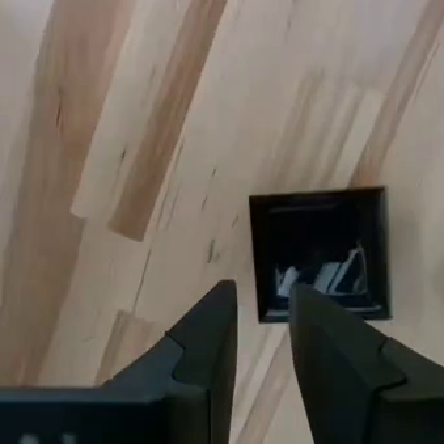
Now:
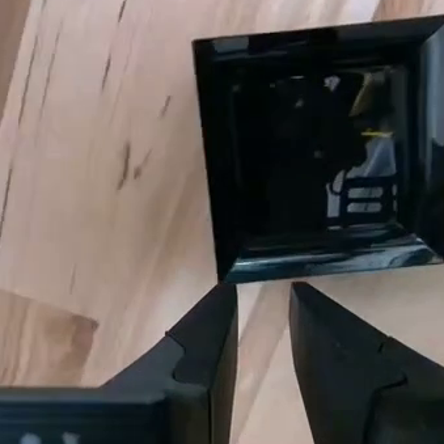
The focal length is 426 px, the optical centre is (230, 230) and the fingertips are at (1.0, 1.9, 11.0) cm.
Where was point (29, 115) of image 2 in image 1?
[162, 223]
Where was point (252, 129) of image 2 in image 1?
[278, 241]
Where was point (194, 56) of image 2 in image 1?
[249, 203]
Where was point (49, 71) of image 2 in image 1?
[174, 202]
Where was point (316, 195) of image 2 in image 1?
[314, 277]
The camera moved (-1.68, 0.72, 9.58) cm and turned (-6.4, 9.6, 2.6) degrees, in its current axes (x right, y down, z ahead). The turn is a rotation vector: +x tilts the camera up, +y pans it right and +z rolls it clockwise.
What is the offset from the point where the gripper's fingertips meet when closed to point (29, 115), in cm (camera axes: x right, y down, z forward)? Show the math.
In image 1: (162, 223)
Lens distortion: small
Without the rotation = (162, 223) rotated by (6.4, -9.6, -2.6) degrees = (84, 179)
Parallax in y = 179 - 115 = 64 px
Pixels from centre = 179 - 230 = -51 px
Depth = (focal length × move down - pixels from centre × move ahead) / parallax = (426 × 0.72 - (-51) × 9.58) / 64 = (306.72 - (-488.58)) / 64 = 795.3 / 64 = 12.4 cm
Right of the camera = (x - centre x) × depth / focal length = (29 - 230) × 12.4 / 426 = -5.9 cm
Down from the camera = (y - centre y) × depth / focal length = (115 - 230) × 12.4 / 426 = -3.3 cm
Offset = (right, down, depth) - fingertips = (-5.9, -3.3, 12.4) - (1.0, 1.9, 11.0) = (-6.9, -5.2, 1.4) cm
Between the fingers? no
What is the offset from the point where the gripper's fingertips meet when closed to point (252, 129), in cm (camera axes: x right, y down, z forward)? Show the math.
In image 1: (278, 241)
Lens distortion: small
Without the rotation = (278, 241) rotated by (6.4, -9.6, -2.6) degrees = (206, 193)
Parallax in y = 193 - 129 = 64 px
Pixels from centre = 193 - 230 = -37 px
Depth = (focal length × move down - pixels from centre × move ahead) / parallax = (426 × 0.72 - (-37) × 9.58) / 64 = (306.72 - (-354.46)) / 64 = 661.18 / 64 = 10.3 cm
Right of the camera = (x - centre x) × depth / focal length = (252 - 230) × 10.3 / 426 = 0.5 cm
Down from the camera = (y - centre y) × depth / focal length = (129 - 230) × 10.3 / 426 = -2.4 cm
Offset = (right, down, depth) - fingertips = (0.5, -2.4, 10.3) - (1.0, 1.9, 11.0) = (-0.5, -4.3, -0.7) cm
Between the fingers? no
